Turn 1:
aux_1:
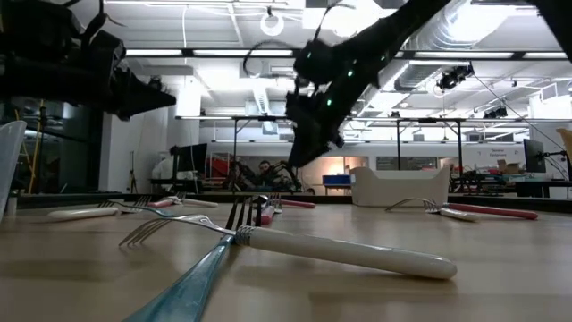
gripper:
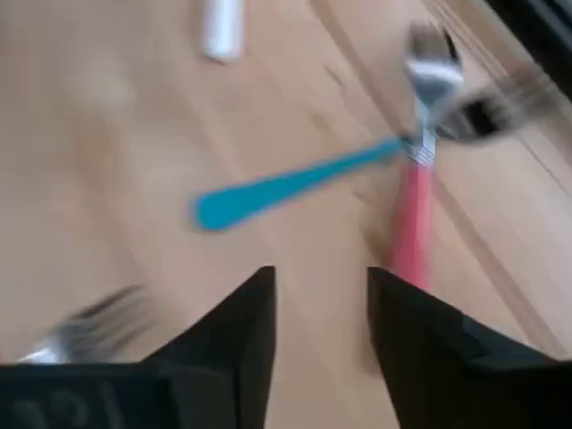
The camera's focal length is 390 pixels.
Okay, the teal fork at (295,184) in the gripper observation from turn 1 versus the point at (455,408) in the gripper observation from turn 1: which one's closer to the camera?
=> That's the point at (455,408) in the gripper observation from turn 1.
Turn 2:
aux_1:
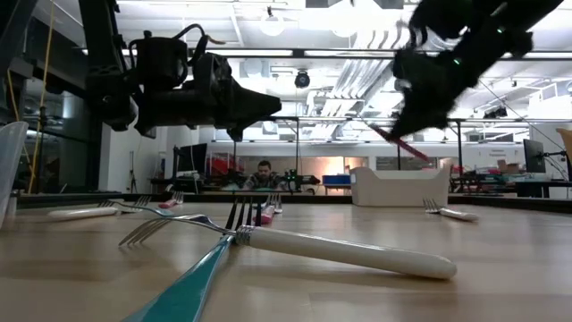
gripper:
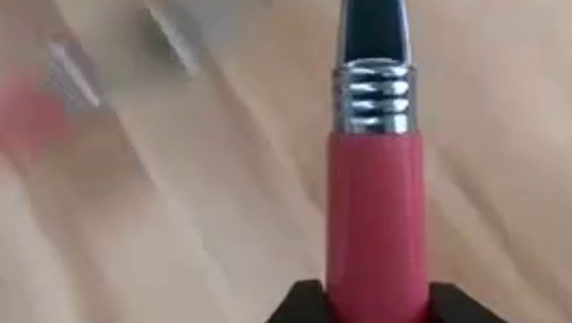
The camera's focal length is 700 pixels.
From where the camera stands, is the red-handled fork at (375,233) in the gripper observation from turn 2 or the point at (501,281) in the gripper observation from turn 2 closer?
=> The red-handled fork at (375,233) in the gripper observation from turn 2 is closer to the camera.
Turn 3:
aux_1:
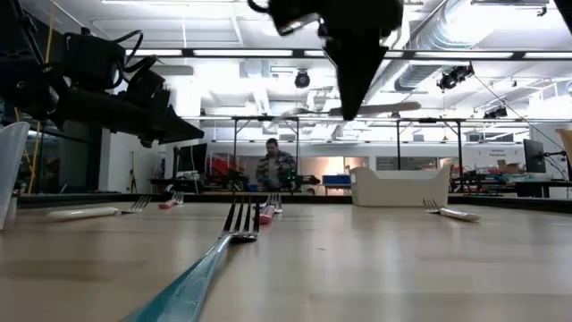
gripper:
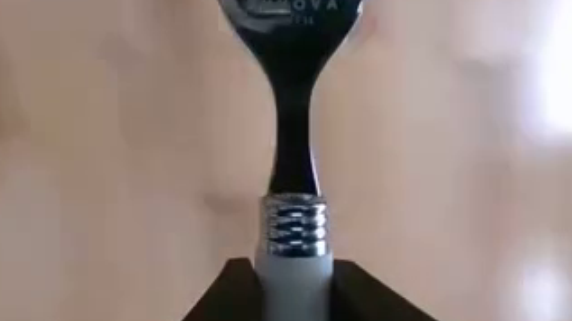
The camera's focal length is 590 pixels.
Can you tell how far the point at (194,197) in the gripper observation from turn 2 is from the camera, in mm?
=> I'd estimate 255 millimeters.
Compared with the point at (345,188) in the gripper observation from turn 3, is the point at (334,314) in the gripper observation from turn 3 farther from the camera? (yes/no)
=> No.
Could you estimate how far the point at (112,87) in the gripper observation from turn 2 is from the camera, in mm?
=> I'd say 287 millimeters.
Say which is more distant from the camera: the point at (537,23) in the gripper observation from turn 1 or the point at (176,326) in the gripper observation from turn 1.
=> The point at (537,23) in the gripper observation from turn 1 is the farther one.
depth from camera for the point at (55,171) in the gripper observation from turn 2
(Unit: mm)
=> About 272 millimeters.
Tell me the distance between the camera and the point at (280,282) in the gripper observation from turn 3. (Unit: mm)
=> Its depth is about 93 millimeters.
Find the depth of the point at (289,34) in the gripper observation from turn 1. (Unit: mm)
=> Around 218 millimeters.
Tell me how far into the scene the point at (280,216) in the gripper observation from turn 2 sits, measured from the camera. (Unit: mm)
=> Close to 244 millimeters.
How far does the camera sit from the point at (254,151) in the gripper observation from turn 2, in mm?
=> About 260 millimeters.
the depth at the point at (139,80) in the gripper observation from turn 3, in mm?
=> It's roughly 196 millimeters from the lens.
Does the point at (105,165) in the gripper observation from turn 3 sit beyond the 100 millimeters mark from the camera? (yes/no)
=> Yes.
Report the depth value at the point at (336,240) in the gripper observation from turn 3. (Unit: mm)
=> I'd say 247 millimeters.
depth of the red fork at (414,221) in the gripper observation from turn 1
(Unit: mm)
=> Somewhere near 175 millimeters.
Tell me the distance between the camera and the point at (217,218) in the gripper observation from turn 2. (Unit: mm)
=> 249 millimeters.
